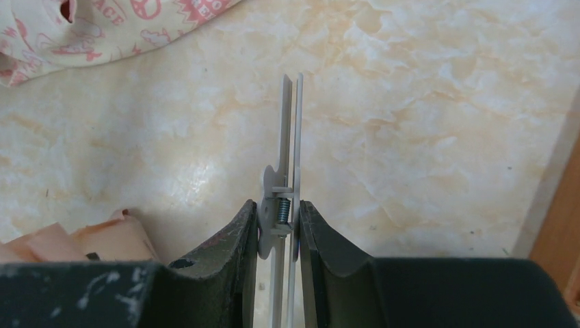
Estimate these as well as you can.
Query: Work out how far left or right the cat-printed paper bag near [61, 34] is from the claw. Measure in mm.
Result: left: 199 mm
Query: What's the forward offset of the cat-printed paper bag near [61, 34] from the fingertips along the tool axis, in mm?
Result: 176 mm
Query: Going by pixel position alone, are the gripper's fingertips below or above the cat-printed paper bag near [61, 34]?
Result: below
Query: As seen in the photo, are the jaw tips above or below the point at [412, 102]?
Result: below
